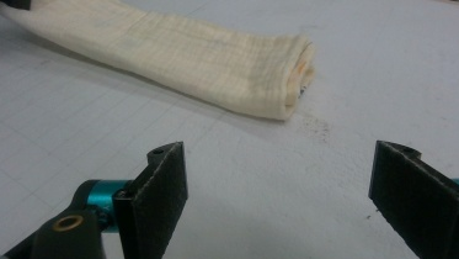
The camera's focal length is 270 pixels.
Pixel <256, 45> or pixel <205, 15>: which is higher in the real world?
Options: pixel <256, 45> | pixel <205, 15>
pixel <256, 45>

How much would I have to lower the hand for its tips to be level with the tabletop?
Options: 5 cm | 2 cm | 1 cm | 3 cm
5 cm

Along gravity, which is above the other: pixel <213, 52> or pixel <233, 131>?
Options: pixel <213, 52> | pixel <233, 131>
pixel <213, 52>

